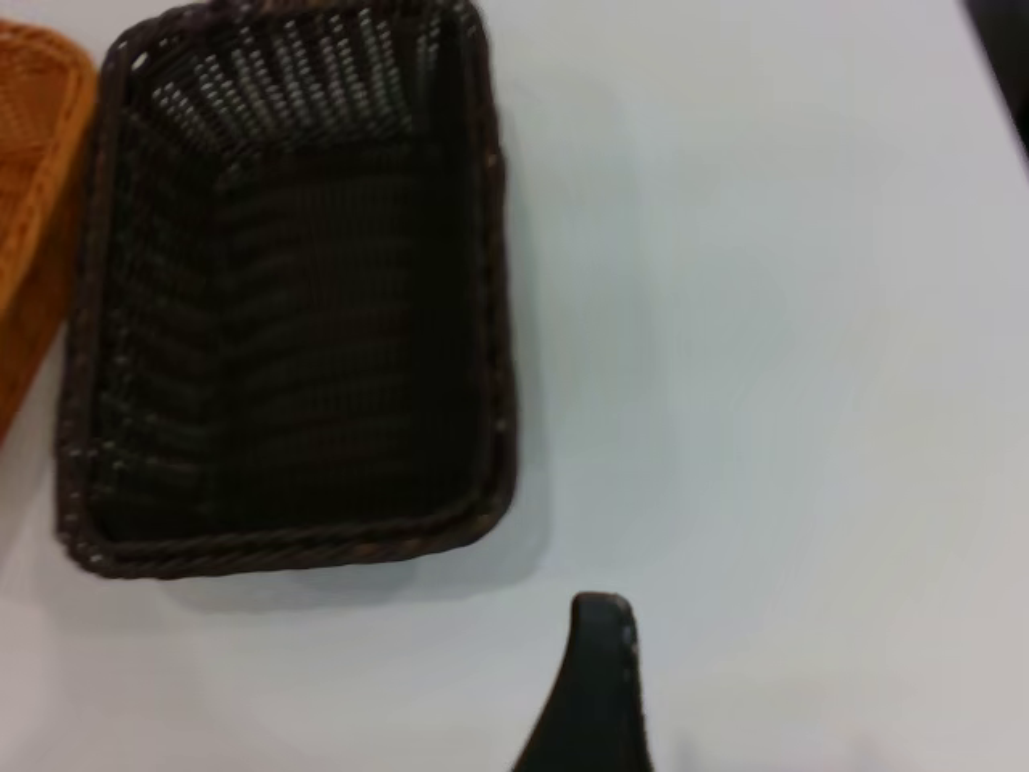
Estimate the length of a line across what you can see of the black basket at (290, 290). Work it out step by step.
Actual size ~ 20.6 cm
Edges: (74, 292), (507, 283)
Apparent size = sqrt((507 - 74)**2 + (292 - 283)**2) = 433 px
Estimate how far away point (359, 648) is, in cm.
44.7
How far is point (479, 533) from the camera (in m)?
0.387
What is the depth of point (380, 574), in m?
0.461
